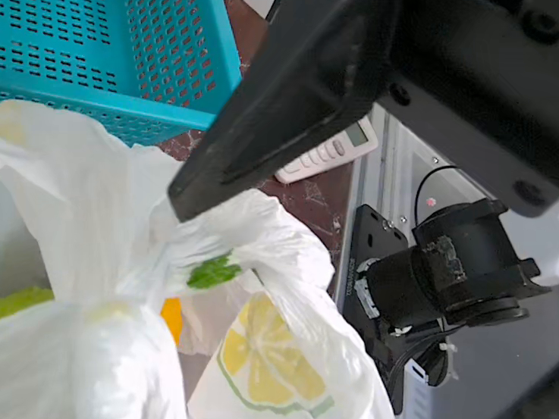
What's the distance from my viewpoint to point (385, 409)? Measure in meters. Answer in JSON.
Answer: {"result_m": 0.178}
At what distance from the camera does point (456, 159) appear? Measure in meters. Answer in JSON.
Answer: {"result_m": 0.168}
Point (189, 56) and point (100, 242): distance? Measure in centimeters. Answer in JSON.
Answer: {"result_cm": 30.8}
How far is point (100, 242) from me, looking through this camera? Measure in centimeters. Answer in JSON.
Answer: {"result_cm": 14.2}
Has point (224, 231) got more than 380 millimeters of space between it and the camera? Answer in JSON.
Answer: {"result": false}
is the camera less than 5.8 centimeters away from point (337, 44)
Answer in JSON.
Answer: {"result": false}
